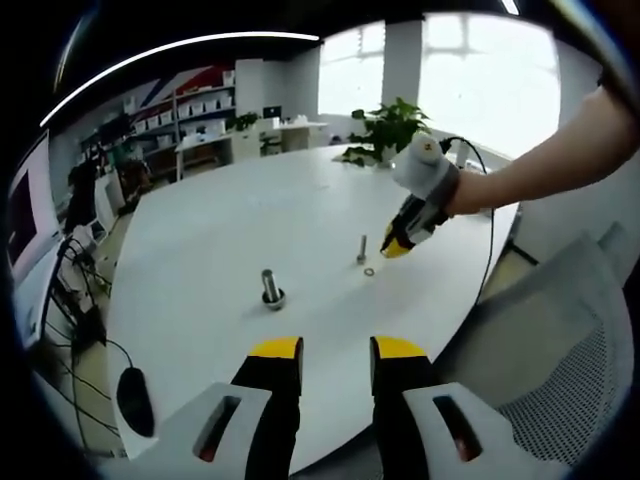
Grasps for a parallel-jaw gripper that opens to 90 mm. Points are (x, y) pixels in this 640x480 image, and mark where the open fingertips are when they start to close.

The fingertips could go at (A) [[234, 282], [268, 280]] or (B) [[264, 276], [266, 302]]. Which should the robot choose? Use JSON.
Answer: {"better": "B", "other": "finger_hits_object"}

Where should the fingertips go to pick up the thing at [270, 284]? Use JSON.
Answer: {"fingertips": [[259, 302], [281, 275]]}

